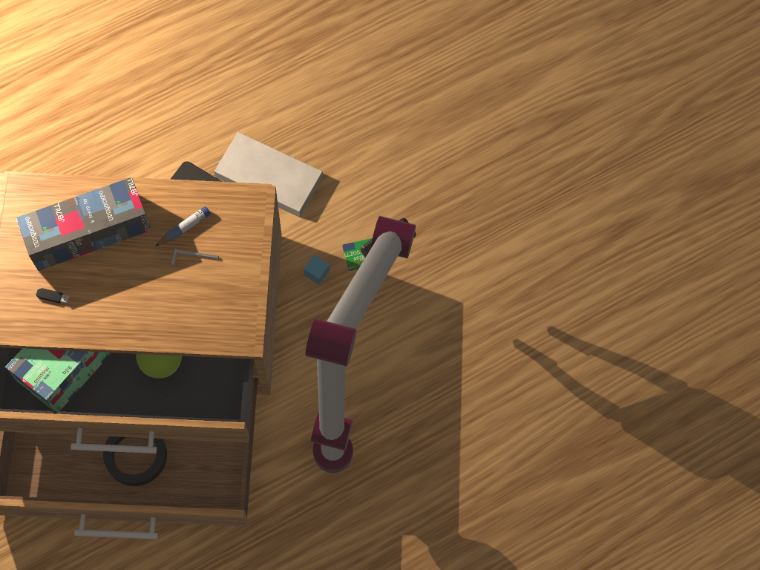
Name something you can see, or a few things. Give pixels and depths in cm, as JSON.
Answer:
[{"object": "plug", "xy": [52, 295], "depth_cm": 217.5}]

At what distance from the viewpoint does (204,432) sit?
7.077 feet

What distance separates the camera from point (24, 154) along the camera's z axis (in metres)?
2.520

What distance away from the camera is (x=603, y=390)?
2382mm

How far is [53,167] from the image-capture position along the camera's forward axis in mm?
2512

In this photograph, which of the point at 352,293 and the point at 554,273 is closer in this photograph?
the point at 352,293

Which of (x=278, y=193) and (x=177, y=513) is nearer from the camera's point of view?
(x=177, y=513)

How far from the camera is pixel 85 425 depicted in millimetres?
2149

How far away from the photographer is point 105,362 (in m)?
2.253

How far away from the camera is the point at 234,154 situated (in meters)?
2.498

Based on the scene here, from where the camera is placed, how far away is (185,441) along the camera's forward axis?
231.5 cm

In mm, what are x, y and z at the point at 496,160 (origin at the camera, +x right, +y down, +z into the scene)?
(222, -237, 2537)

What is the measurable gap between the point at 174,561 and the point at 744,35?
149.1cm

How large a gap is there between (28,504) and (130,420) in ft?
0.771

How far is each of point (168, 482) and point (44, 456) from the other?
0.219 m

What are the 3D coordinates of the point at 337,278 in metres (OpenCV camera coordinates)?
(-0.078, -0.012, 2.446)

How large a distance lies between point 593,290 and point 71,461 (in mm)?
981

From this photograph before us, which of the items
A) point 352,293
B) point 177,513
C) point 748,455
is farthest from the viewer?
point 748,455
